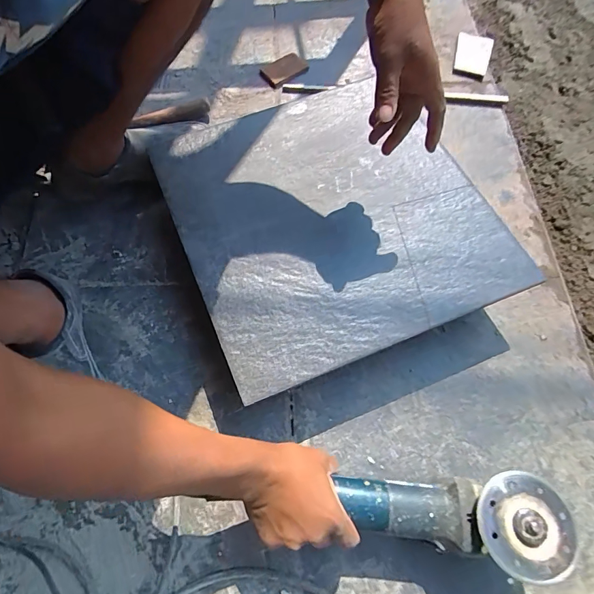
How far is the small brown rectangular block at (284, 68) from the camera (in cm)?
76.1
